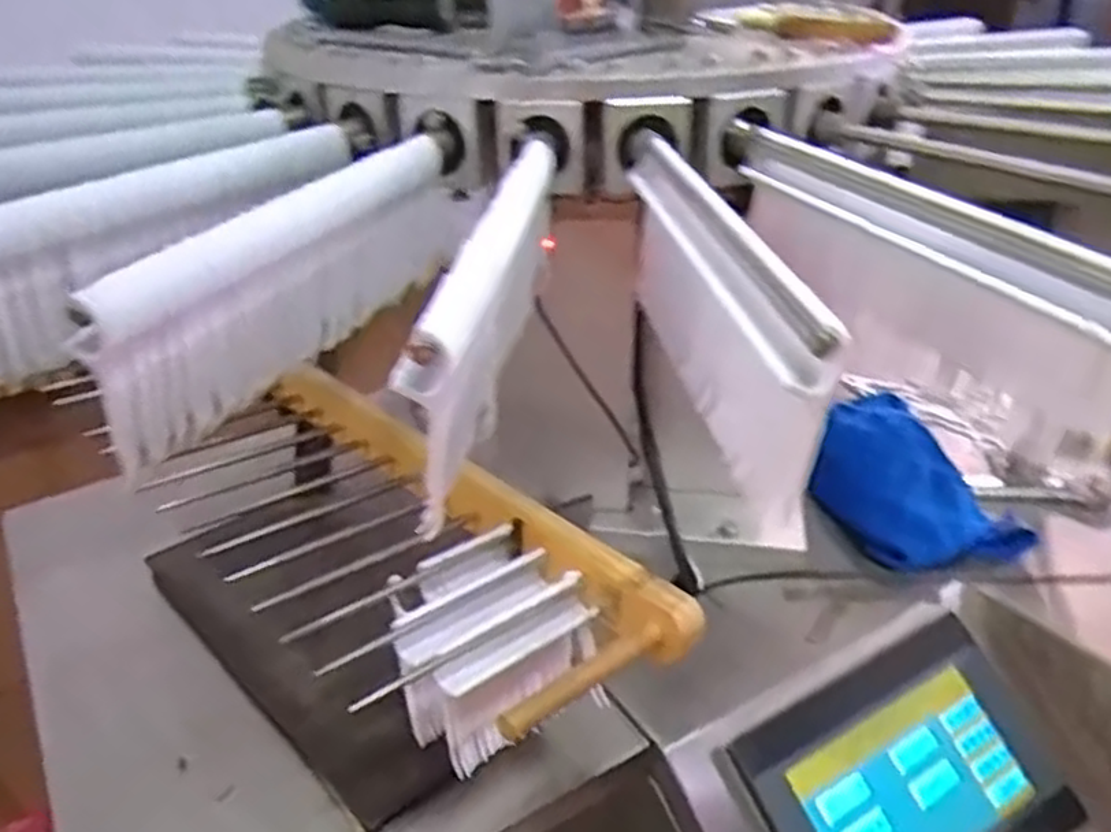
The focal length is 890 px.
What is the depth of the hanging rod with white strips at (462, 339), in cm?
34.9
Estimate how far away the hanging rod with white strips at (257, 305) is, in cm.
37.6
